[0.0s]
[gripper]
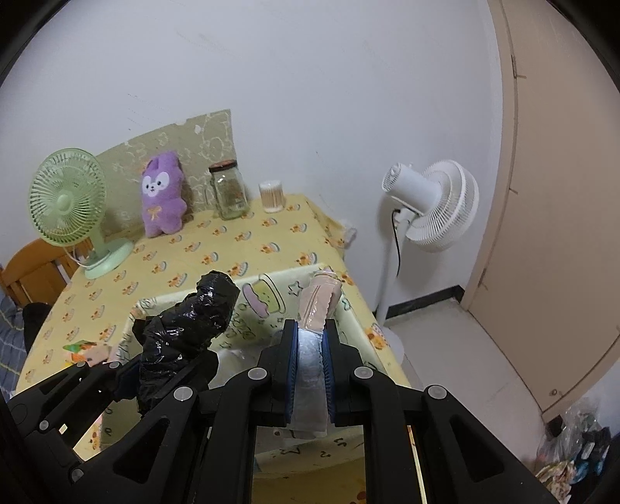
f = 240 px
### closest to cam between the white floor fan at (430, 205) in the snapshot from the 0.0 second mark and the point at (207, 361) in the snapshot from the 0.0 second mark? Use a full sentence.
Comparing the white floor fan at (430, 205) in the snapshot from the 0.0 second mark with the point at (207, 361) in the snapshot from the 0.0 second mark, the nearer to the camera is the point at (207, 361) in the snapshot from the 0.0 second mark.

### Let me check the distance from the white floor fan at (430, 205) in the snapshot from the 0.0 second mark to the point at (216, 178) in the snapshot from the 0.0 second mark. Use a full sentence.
The direct distance between the white floor fan at (430, 205) in the snapshot from the 0.0 second mark and the point at (216, 178) in the snapshot from the 0.0 second mark works out to 564 millimetres.

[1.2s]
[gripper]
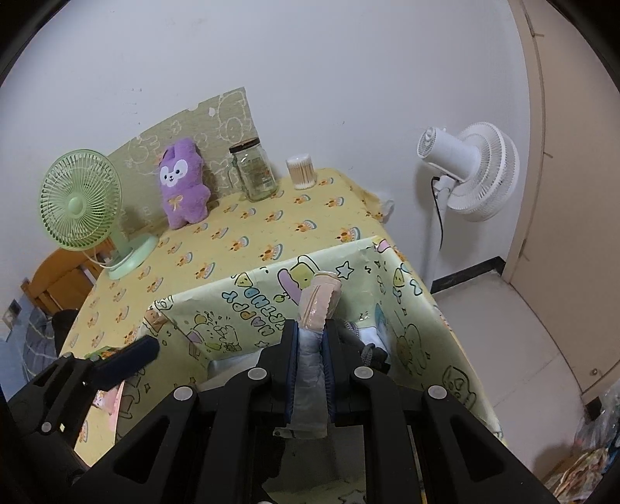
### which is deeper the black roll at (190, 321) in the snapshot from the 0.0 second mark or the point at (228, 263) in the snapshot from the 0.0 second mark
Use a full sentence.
Of the pair the black roll at (190, 321) in the snapshot from the 0.0 second mark and the point at (228, 263) in the snapshot from the 0.0 second mark, the one farther out is the point at (228, 263) in the snapshot from the 0.0 second mark.

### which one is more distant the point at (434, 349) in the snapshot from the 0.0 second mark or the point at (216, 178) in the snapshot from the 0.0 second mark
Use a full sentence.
As for the point at (434, 349) in the snapshot from the 0.0 second mark and the point at (216, 178) in the snapshot from the 0.0 second mark, the farther away is the point at (434, 349) in the snapshot from the 0.0 second mark.

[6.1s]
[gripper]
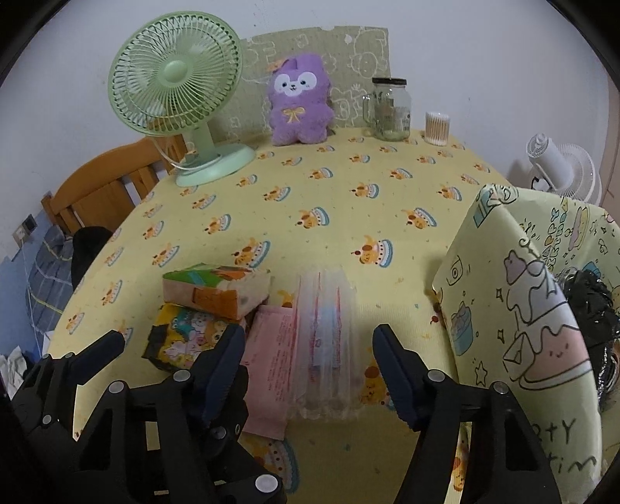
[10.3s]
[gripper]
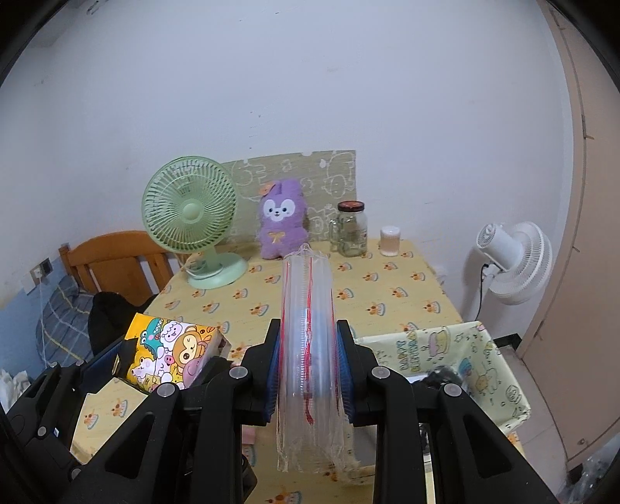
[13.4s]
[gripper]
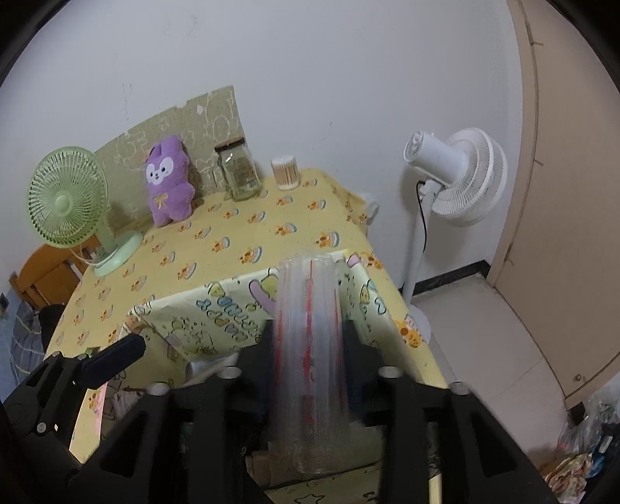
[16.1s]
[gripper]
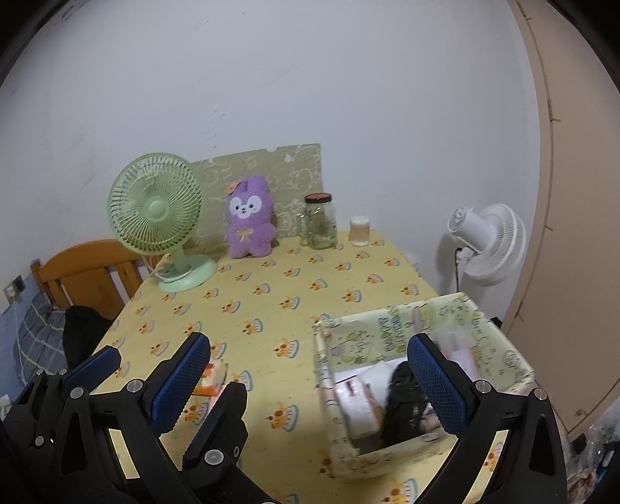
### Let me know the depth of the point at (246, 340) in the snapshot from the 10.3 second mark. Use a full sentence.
The photo places the point at (246, 340) in the snapshot from the 10.3 second mark at a depth of 408 millimetres.

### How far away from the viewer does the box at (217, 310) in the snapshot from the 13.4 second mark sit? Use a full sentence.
The estimated depth of the box at (217, 310) in the snapshot from the 13.4 second mark from the camera is 175 millimetres.

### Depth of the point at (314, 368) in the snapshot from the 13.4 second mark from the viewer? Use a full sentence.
The point at (314, 368) in the snapshot from the 13.4 second mark appears at a camera distance of 87 millimetres.

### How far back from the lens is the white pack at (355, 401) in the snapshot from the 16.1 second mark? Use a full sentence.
The white pack at (355, 401) in the snapshot from the 16.1 second mark is at a depth of 165 millimetres.

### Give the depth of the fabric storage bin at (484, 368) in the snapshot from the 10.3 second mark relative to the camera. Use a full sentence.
The estimated depth of the fabric storage bin at (484, 368) in the snapshot from the 10.3 second mark from the camera is 214 millimetres.

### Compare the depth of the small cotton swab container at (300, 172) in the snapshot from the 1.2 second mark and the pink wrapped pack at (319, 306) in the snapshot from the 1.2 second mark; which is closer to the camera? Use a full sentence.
Comparing the small cotton swab container at (300, 172) in the snapshot from the 1.2 second mark with the pink wrapped pack at (319, 306) in the snapshot from the 1.2 second mark, the nearer to the camera is the pink wrapped pack.

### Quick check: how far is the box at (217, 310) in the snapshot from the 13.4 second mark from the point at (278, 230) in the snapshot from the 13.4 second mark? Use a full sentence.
The distance from the box at (217, 310) in the snapshot from the 13.4 second mark to the point at (278, 230) in the snapshot from the 13.4 second mark is 244 millimetres.

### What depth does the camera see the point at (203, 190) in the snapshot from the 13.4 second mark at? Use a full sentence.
In camera coordinates, the point at (203, 190) in the snapshot from the 13.4 second mark has a depth of 606 millimetres.

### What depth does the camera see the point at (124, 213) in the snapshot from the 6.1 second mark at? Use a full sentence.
The range from the camera to the point at (124, 213) in the snapshot from the 6.1 second mark is 677 millimetres.

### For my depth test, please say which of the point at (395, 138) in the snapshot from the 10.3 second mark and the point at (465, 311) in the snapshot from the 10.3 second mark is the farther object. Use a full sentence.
Of the point at (395, 138) in the snapshot from the 10.3 second mark and the point at (465, 311) in the snapshot from the 10.3 second mark, the one farther from the camera is the point at (465, 311) in the snapshot from the 10.3 second mark.

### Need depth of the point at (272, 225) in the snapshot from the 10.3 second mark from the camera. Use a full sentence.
From the lens, the point at (272, 225) in the snapshot from the 10.3 second mark is about 636 millimetres away.

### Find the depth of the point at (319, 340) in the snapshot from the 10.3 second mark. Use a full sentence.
Along the camera's viewing axis, the point at (319, 340) in the snapshot from the 10.3 second mark is 95 millimetres out.

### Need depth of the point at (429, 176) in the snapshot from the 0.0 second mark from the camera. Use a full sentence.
The estimated depth of the point at (429, 176) in the snapshot from the 0.0 second mark from the camera is 600 millimetres.

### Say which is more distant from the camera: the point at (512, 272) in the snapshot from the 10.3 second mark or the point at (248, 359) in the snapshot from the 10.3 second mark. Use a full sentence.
Depth comparison of the point at (512, 272) in the snapshot from the 10.3 second mark and the point at (248, 359) in the snapshot from the 10.3 second mark: the farther is the point at (512, 272) in the snapshot from the 10.3 second mark.

